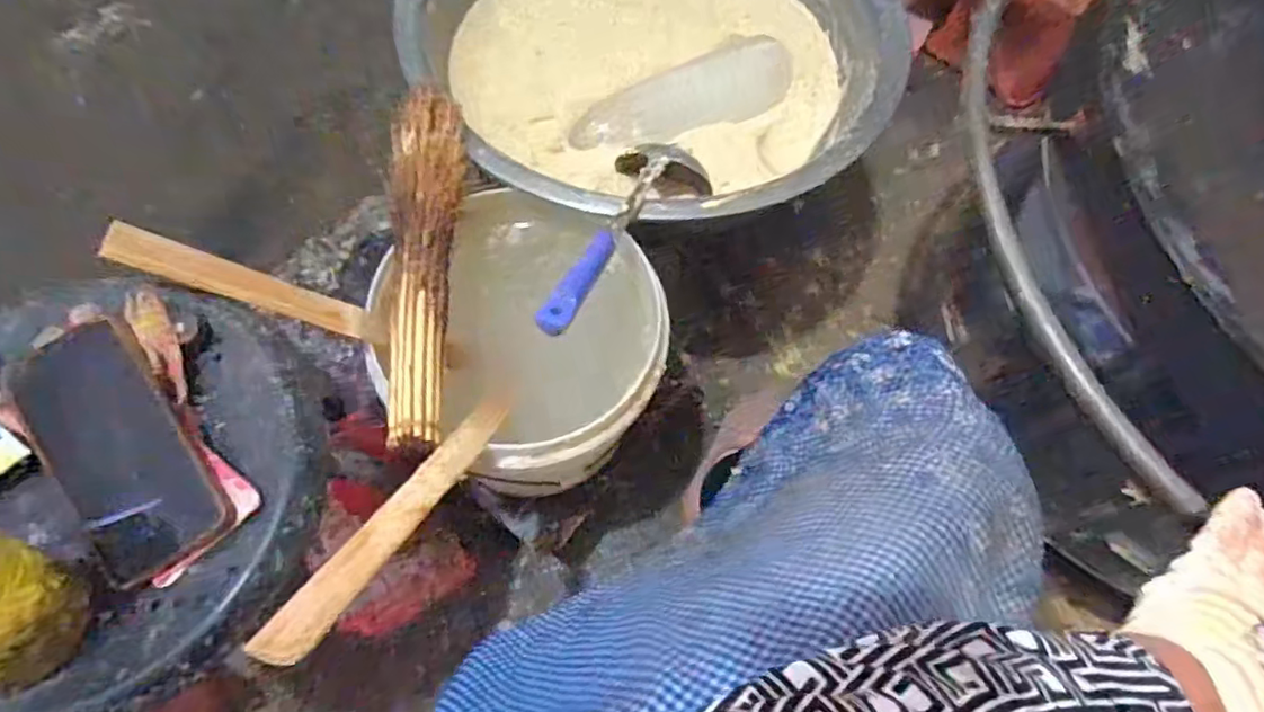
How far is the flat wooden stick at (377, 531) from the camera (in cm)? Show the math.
Edge pixels: (510, 409), (263, 662)
Actual size ≈ 23.6 cm
Size in the image = √((510 − 263)² + (662 − 409)²) = 354 px
Focal length ≈ 680 px
Depth = focal length × actual size / size in the image = 680 × 23.6 / 354 = 45.3 cm
